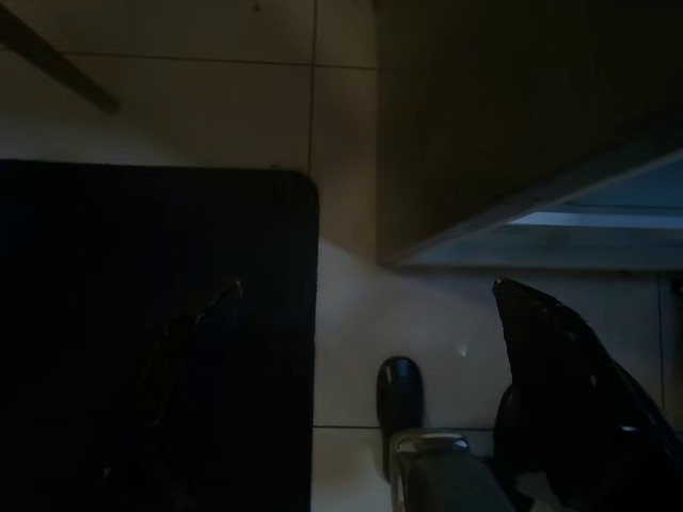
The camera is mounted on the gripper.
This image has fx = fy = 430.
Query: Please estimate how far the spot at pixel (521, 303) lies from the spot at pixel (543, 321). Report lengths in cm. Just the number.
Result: 1.1
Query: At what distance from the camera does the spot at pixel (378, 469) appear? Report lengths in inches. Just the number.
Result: 26.1
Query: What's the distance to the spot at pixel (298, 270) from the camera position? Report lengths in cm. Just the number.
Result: 67.8
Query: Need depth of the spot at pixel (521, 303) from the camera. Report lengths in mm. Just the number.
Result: 97
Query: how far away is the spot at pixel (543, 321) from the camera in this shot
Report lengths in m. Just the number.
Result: 0.087
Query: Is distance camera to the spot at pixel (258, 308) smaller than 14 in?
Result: no
